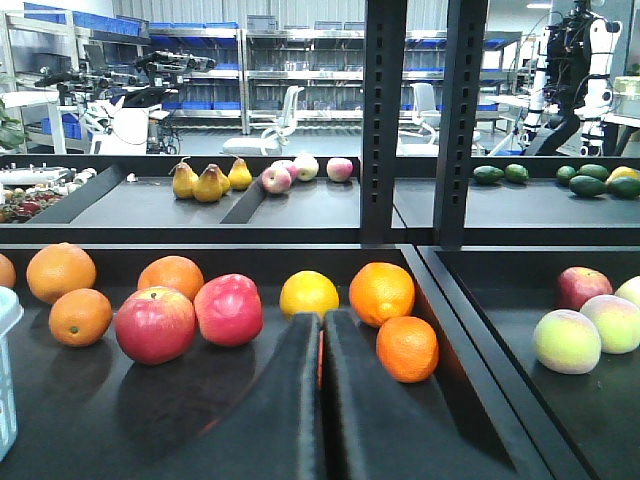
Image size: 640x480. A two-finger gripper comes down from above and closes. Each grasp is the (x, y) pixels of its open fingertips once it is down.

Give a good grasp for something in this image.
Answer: [[529, 327], [604, 356]]

